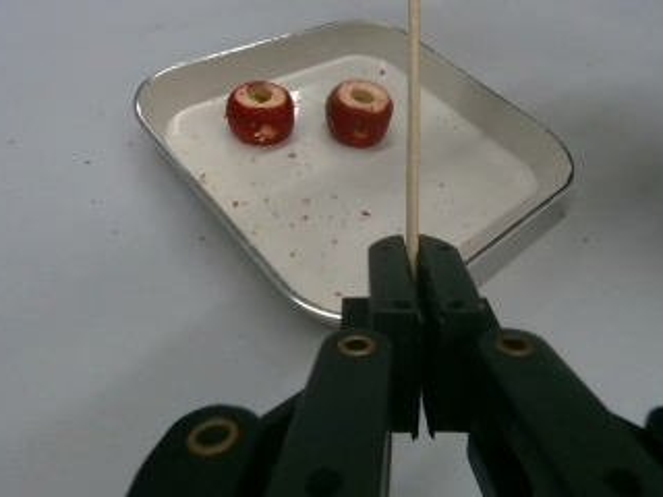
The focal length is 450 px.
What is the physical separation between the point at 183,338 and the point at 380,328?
3.57 inches

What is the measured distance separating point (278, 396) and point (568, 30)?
0.336 m

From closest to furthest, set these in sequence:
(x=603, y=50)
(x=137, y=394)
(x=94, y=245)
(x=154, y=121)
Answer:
(x=137, y=394) < (x=94, y=245) < (x=154, y=121) < (x=603, y=50)

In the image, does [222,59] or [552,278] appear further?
[222,59]

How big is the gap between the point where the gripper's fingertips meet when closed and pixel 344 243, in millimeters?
61

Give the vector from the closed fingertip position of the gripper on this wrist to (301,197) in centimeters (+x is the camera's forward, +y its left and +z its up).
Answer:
(7.1, 2.9, 2.8)

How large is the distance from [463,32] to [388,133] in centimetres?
13.6

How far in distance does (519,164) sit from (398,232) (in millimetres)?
80

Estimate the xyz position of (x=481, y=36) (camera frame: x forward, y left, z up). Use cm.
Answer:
(29.5, -10.1, 14.3)

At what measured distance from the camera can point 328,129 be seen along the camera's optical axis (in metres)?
0.211

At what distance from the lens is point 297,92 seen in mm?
227

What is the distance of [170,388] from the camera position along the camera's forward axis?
136 mm

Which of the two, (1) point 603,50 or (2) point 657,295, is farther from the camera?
(1) point 603,50

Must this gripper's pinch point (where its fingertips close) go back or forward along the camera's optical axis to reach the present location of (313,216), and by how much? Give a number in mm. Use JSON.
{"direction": "forward", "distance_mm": 65}

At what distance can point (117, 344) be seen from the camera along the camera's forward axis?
14.3 centimetres

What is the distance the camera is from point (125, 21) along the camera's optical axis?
254mm

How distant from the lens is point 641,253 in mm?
188

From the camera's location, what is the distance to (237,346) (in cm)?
14.6

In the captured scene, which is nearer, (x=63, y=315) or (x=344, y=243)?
(x=63, y=315)

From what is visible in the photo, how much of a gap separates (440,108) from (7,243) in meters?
0.196

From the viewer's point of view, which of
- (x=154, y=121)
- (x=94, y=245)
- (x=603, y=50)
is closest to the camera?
(x=94, y=245)

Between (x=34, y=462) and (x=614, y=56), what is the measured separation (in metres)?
0.379

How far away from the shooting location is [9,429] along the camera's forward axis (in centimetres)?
12.6

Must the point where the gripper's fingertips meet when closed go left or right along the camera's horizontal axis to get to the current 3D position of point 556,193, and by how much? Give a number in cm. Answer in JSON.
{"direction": "right", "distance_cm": 7.5}

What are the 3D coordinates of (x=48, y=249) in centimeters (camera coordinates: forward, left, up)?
(16.1, 9.7, 0.0)

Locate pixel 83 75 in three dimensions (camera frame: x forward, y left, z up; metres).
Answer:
(0.221, 0.117, 0.082)

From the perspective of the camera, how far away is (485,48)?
28.5cm
